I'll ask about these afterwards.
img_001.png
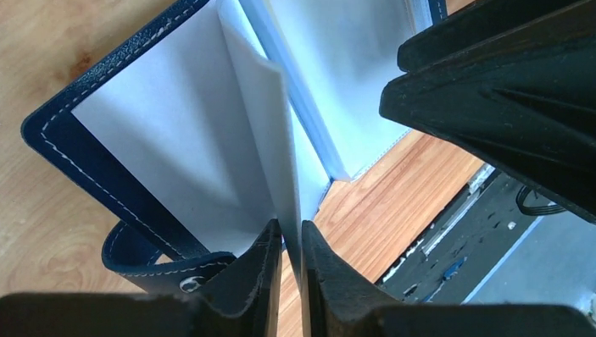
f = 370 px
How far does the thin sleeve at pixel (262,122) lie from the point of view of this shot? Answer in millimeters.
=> 118 millimeters
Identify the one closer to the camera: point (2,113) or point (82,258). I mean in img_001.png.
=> point (2,113)
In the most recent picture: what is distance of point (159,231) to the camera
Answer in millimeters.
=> 117 millimeters
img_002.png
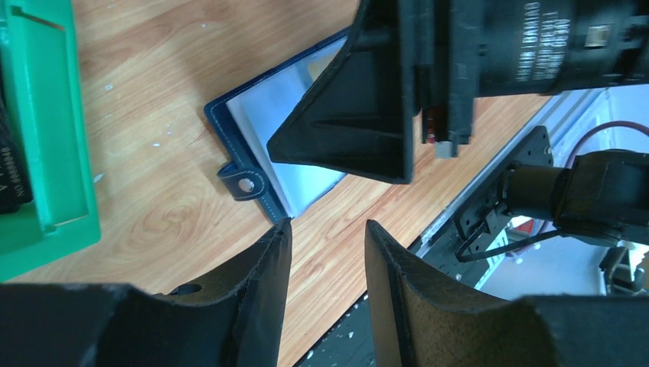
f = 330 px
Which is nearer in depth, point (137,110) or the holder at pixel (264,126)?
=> point (137,110)
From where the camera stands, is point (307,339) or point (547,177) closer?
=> point (307,339)
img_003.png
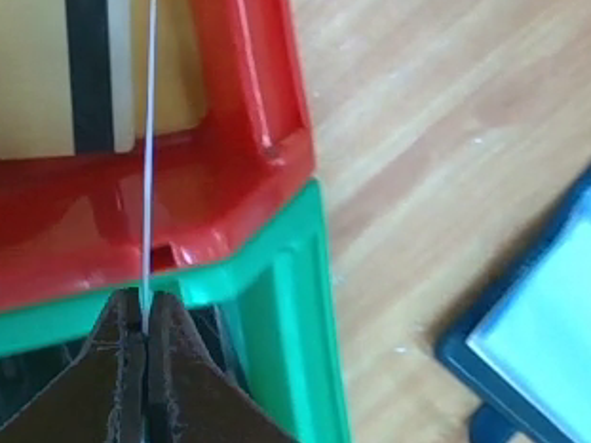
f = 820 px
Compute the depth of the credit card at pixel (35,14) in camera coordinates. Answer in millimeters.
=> 232 millimeters
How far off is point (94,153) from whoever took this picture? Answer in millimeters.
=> 251 millimeters
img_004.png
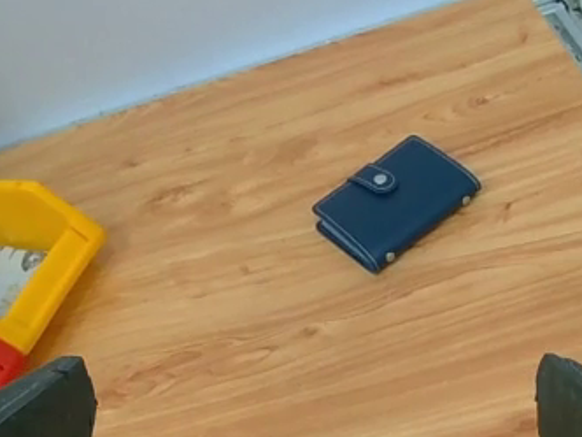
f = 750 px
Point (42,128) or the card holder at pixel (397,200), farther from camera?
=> point (42,128)
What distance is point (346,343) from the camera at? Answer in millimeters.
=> 502 millimeters
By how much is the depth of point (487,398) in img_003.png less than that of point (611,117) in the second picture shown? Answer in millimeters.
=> 225 millimeters
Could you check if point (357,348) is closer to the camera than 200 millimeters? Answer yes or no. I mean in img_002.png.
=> no
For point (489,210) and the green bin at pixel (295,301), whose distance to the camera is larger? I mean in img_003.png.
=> point (489,210)
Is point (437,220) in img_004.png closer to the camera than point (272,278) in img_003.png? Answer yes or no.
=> no
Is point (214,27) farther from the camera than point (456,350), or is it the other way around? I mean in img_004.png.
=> point (214,27)
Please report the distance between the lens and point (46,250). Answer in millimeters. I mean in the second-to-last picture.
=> 200 millimeters
